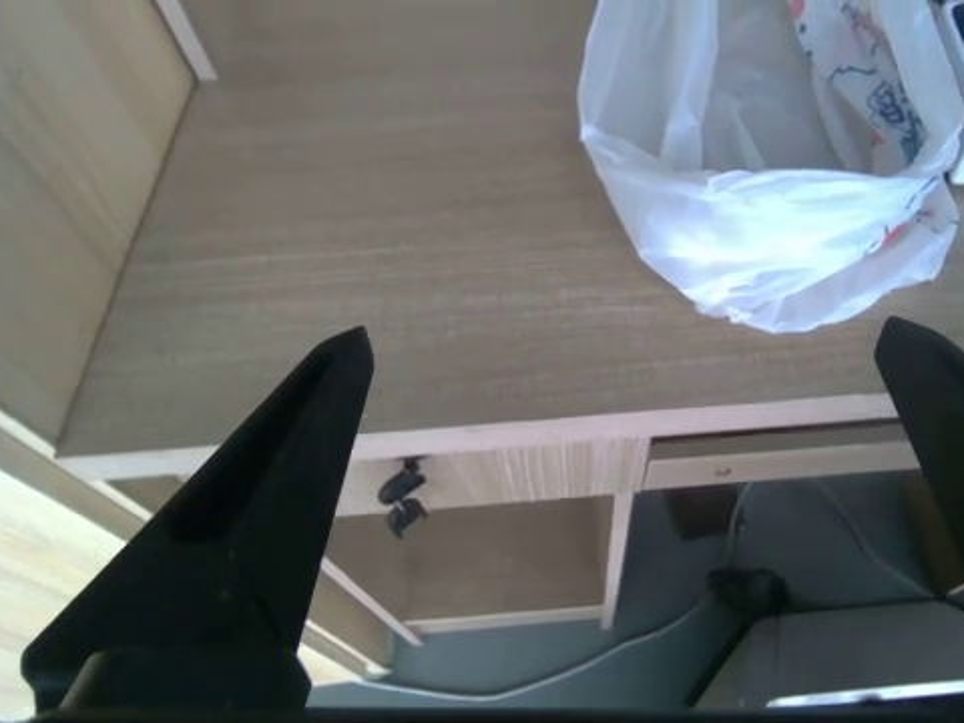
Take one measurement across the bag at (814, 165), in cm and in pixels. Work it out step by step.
True span ≈ 18.6 cm
Edge pixels: (595, 165), (950, 165)
Span in the image = 950 − 595 = 355 px
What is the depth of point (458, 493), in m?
0.456
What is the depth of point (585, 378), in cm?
36.3
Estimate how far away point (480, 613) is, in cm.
86.9
